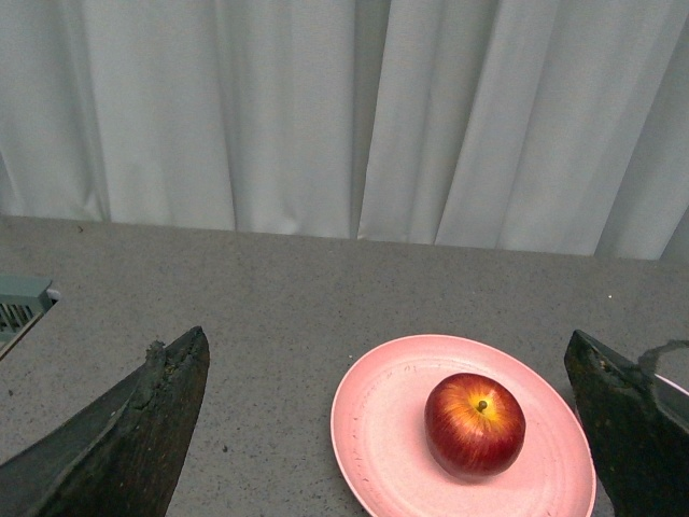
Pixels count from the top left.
**Question:** Quick one: is the plate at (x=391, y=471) leftward of the tool tip?
a. Yes
b. No
**Answer:** b. No

**Question:** How far should the end effector advance along its axis to be level with the plate?
a. 14.9 cm
b. 21.6 cm
**Answer:** a. 14.9 cm

**Question:** Based on the wrist camera, what up or down move of the end effector aligns it with the plate?
a. down by 26.8 cm
b. up by 26.8 cm
**Answer:** a. down by 26.8 cm

